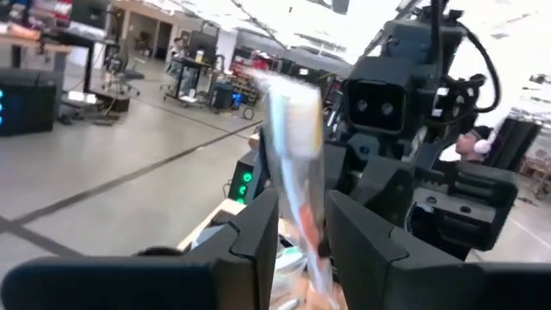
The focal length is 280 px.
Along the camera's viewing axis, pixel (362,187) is 18 centimeters out.
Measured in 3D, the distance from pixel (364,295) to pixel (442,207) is 15 centimeters.
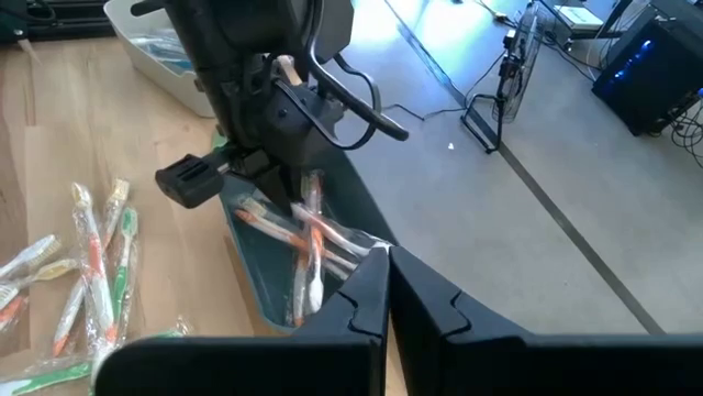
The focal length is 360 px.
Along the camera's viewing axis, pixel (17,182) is 39 centimeters out.
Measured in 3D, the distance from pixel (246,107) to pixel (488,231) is 144 centimeters.
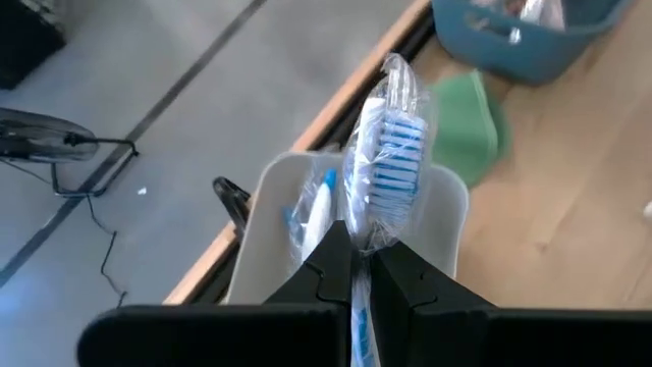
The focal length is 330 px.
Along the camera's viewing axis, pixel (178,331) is 3 centimeters out.
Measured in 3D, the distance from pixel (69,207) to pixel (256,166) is 93 centimeters.
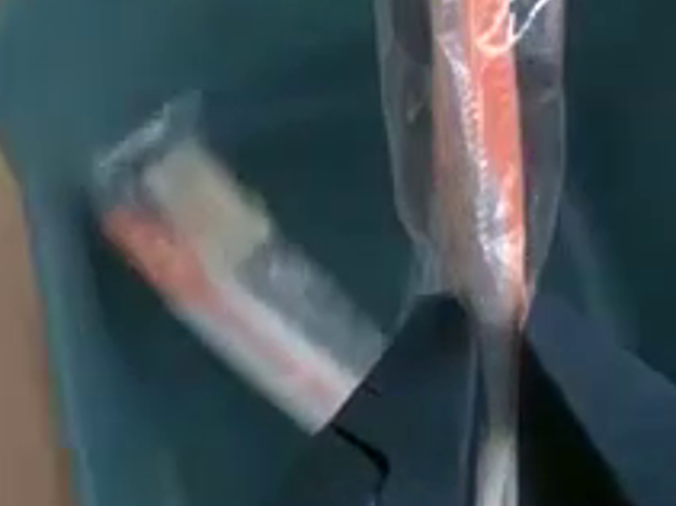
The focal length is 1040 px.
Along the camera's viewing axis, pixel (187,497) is 23 centimeters out.
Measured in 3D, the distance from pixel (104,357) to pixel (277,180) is 6 centimeters.
